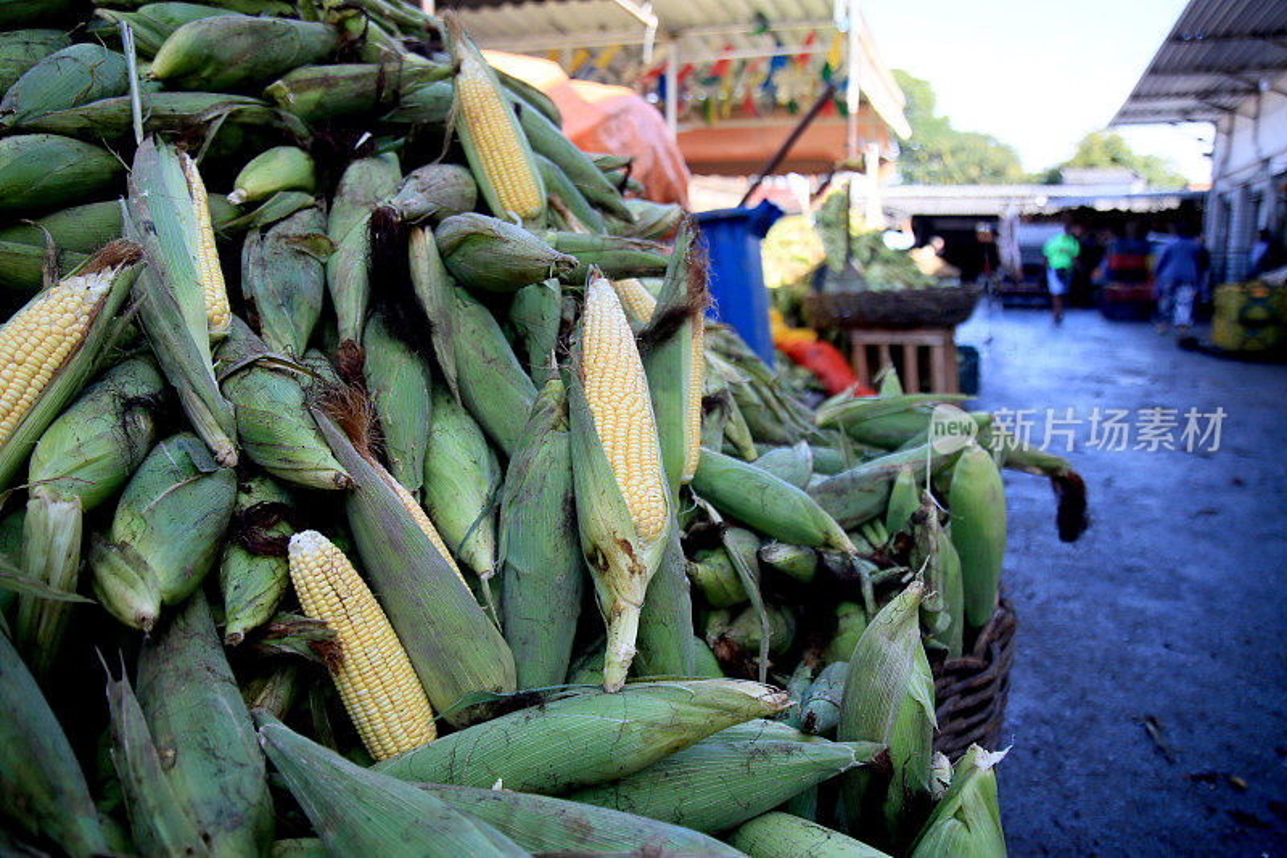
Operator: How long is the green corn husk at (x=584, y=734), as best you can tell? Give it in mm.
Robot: 231
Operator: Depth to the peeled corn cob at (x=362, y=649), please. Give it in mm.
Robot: 634
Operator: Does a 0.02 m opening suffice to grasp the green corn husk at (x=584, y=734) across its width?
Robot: no
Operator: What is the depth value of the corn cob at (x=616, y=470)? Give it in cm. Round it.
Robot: 68
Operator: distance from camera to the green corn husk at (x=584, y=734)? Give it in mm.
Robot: 577
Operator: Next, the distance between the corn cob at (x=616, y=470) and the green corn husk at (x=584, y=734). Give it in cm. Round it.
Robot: 18
